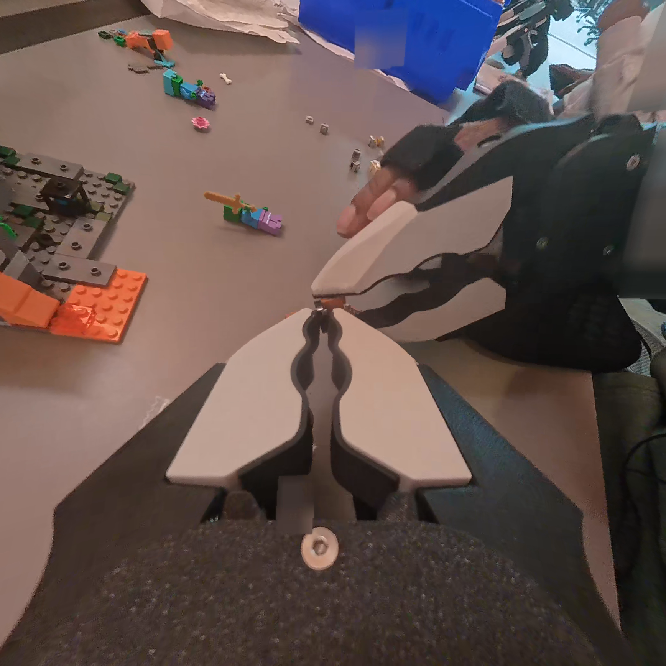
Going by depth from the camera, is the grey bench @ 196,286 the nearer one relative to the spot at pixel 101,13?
Yep.
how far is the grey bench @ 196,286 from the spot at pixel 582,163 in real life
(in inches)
8.1 inches.
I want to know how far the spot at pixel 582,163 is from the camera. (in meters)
0.125 meters.
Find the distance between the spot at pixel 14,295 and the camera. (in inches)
5.7 inches.
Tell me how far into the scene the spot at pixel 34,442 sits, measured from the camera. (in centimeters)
13.5 centimeters.
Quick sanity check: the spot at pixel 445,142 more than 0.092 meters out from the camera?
Yep.
